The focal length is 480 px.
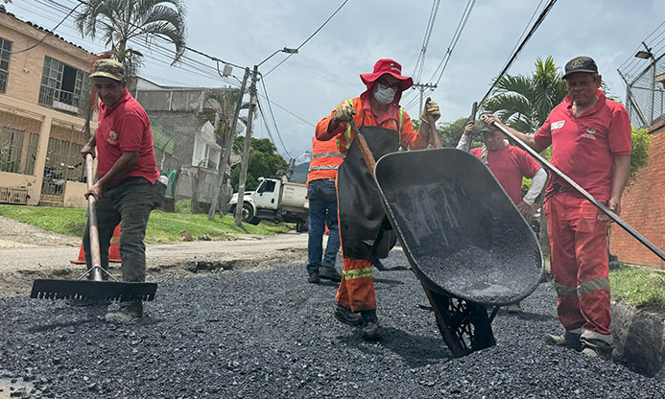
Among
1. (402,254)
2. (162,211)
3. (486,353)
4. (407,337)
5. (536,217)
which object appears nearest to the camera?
(486,353)

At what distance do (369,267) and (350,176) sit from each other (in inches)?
23.2

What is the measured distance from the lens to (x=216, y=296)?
386cm

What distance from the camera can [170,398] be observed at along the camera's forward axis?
1965mm

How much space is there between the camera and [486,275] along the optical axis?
2379 mm

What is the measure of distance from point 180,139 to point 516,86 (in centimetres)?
2519

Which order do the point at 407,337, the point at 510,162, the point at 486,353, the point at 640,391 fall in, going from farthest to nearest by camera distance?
the point at 510,162 > the point at 407,337 > the point at 486,353 > the point at 640,391

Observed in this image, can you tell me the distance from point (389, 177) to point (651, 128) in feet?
31.2

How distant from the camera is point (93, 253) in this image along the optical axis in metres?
3.11

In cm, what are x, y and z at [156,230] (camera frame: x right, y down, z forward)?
(-448, 80, 1220)

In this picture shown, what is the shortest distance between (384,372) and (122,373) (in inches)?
47.8

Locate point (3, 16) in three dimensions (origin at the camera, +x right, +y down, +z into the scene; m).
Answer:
(-9.89, -5.49, 14.48)

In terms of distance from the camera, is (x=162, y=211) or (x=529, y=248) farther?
(x=162, y=211)

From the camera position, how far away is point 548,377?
7.19 ft

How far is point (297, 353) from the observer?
2.47 meters

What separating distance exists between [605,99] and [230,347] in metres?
2.77

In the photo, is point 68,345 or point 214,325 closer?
point 68,345

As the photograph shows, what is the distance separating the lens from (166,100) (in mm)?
33294

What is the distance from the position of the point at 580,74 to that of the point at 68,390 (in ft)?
10.7

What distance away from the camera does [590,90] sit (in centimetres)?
302

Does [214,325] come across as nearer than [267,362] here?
No

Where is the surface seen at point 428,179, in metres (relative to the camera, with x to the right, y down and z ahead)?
(0.55, -0.11, 2.72)

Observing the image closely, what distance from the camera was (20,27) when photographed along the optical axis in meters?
14.9
